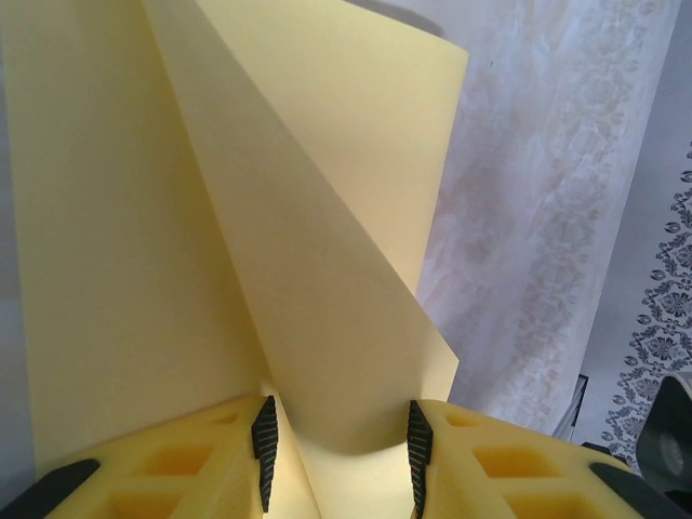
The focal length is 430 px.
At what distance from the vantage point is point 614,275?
0.541 m

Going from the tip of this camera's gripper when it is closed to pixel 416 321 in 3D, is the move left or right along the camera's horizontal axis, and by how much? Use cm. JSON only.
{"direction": "right", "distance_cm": 1.8}

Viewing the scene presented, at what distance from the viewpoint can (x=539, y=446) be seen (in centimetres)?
6.9

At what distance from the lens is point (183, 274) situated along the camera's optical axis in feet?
0.240

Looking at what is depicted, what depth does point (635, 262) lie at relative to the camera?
524mm

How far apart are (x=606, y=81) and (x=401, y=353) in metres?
0.257

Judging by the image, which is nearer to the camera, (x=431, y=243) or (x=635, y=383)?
(x=431, y=243)

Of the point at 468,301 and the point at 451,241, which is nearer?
the point at 451,241

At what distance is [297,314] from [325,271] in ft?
0.035

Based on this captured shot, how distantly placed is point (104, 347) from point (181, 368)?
0.050 feet

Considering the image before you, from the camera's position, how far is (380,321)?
0.097 meters

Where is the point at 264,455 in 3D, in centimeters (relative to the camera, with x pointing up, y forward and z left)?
(-4.0, 8.8, 1.6)

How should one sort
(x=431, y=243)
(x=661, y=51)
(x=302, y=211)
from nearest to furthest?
(x=302, y=211), (x=431, y=243), (x=661, y=51)

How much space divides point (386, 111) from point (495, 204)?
91mm

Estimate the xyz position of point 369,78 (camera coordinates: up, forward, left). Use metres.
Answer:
(0.040, 0.093, -0.007)

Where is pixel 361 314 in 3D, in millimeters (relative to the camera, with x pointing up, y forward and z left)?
(-11, 95, -5)

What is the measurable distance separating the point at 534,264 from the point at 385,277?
17.4cm

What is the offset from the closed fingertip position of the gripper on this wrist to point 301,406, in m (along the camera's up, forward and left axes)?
(0.001, 0.004, 0.010)

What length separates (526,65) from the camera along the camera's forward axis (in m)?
0.162

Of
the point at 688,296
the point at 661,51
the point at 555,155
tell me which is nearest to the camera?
the point at 555,155

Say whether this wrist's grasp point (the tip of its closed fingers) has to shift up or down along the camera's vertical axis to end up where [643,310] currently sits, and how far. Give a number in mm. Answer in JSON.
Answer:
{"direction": "down", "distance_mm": 26}

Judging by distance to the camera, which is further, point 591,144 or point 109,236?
point 591,144

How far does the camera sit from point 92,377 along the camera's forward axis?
0.216 feet

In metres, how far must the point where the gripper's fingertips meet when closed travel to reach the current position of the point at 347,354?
0.014

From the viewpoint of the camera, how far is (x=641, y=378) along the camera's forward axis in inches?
21.38

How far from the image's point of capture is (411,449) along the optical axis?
0.096 meters

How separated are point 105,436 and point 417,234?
0.303ft
